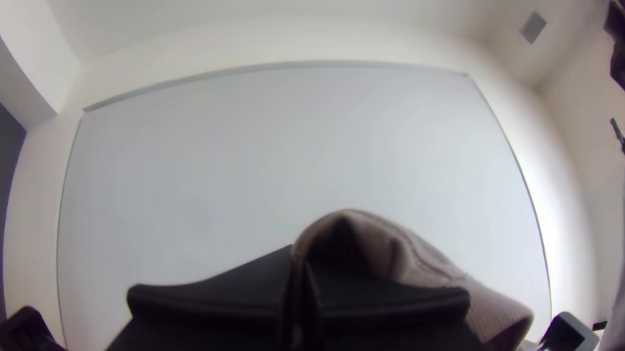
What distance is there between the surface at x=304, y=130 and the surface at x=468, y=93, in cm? 90.0
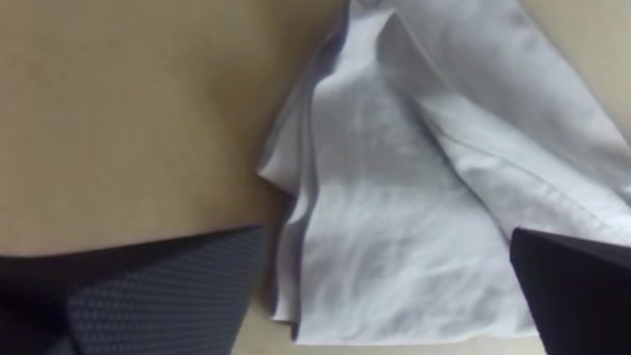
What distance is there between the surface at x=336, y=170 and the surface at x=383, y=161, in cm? 2.4
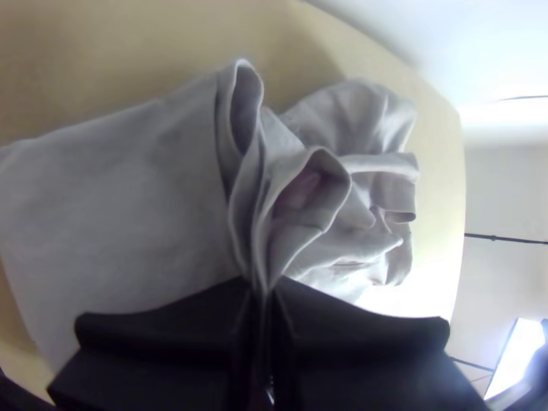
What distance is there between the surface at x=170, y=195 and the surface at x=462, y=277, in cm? 173.4
